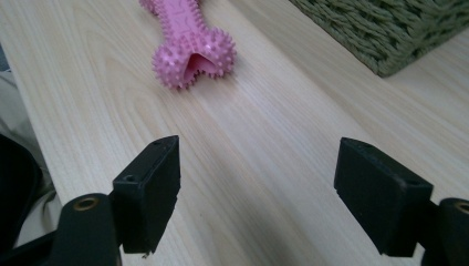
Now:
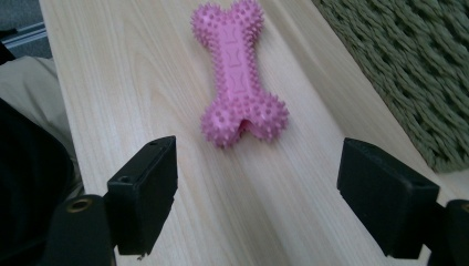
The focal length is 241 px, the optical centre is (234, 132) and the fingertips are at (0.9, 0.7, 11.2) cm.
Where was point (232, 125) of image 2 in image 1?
[181, 58]
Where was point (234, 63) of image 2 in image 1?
[177, 10]
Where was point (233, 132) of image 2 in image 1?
[183, 64]
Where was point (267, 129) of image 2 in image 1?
[215, 56]
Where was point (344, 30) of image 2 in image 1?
out of view
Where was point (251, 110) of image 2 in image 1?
[198, 42]
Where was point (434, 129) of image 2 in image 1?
[368, 32]
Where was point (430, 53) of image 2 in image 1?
out of view
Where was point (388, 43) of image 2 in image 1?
out of view
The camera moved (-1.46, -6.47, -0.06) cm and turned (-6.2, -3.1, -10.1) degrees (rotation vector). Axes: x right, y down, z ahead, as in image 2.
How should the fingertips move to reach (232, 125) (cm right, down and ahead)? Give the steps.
Match in image 1: (181, 58)
Lens distortion: small
Without the rotation = (181, 58) rotated by (6.2, 3.1, 10.1) degrees = (209, 22)
Shift in y = 22 − 125 = -103 px
Pixels from centre = 22 − 132 = -110 px
Depth = (focal length × move down − pixels from centre × move ahead) / shift = (241 × (-6.47) − (-110) × (-0.06)) / (-103) = (-1559.27 − 6.6) / (-103) = -1565.87 / (-103) = 15.2 cm
Right of the camera = (x − centre x) × depth / focal length = (232 − 234) × 15.2 / 241 = -0.1 cm
Down from the camera = (y − centre y) × depth / focal length = (125 − 132) × 15.2 / 241 = -0.4 cm
Offset = (right, down, depth) − fingertips = (-0.1, -0.4, 15.2) − (0.9, 0.7, 11.2) = (-1.0, -1.1, 4.0) cm
Would the fingertips close on that exact spot? no
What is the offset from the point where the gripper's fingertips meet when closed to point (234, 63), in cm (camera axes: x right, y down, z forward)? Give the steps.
Match in image 1: (177, 10)
Lens distortion: small
Without the rotation = (177, 10) rotated by (6.2, 3.1, 10.1) degrees = (213, -31)
Shift in y = -31 − 63 = -94 px
Pixels from centre = -31 − 132 = -163 px
Depth = (focal length × move down − pixels from centre × move ahead) / shift = (241 × (-6.47) − (-163) × (-0.06)) / (-94) = (-1559.27 − 9.78) / (-94) = -1569.05 / (-94) = 16.7 cm
Right of the camera = (x − centre x) × depth / focal length = (234 − 234) × 16.7 / 241 = 0.0 cm
Down from the camera = (y − centre y) × depth / focal length = (63 − 132) × 16.7 / 241 = -4.8 cm
Offset = (right, down, depth) − fingertips = (0.0, -4.8, 16.7) − (0.9, 0.7, 11.2) = (-0.9, -5.5, 5.5) cm
Would the fingertips close on that exact spot? no
